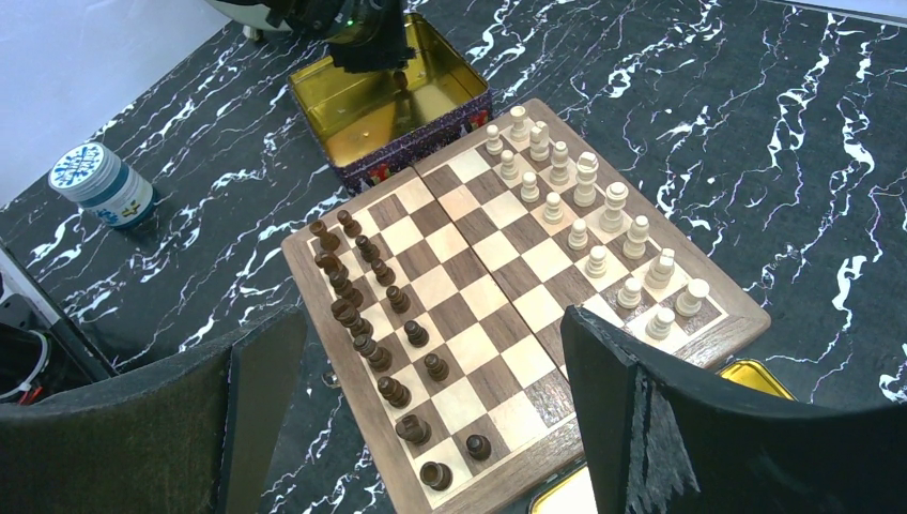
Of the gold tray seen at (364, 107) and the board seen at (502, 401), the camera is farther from the gold tray.
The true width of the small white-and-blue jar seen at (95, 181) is 6.2 cm.
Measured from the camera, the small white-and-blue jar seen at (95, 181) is 46.7 cm away.
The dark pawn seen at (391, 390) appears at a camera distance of 30.7 cm.
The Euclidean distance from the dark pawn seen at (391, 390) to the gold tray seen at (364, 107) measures 34.5 cm.
